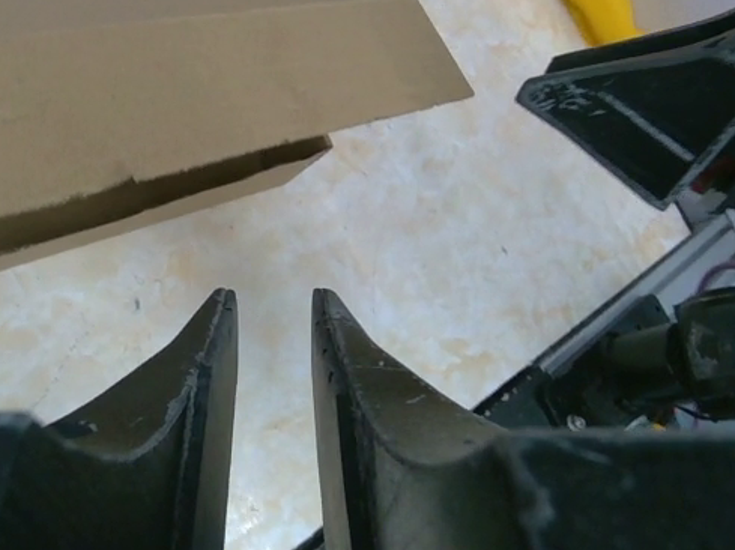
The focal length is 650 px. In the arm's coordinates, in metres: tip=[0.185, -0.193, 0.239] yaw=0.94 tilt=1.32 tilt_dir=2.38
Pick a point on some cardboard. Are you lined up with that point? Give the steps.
Cardboard: at (78, 63)
Spot straight below the gripper: (74, 416)
Offset right in the image ≈ -0.044 m
Offset up in the image ≈ 0.091 m
Image right, in the arm's axes = (cos(yaw), sin(yaw)) = (cos(0.94), sin(0.94)) = (0.590, 0.808)
Image up, in the arm's axes = (-sin(yaw), cos(yaw)) = (-0.808, 0.590)
Move = offset right * image right + offset up * image up = -0.044 * (0.590, 0.808) + 0.091 * (-0.808, 0.590) = (-0.099, 0.018) m
Goal = tip + move = (0.185, -0.193) + (-0.099, 0.018) = (0.086, -0.175) m
Distance to move = sqrt((-0.099)^2 + 0.018^2) = 0.101 m
Lined up (within 0.02 m)? 0.101 >= 0.02, so no
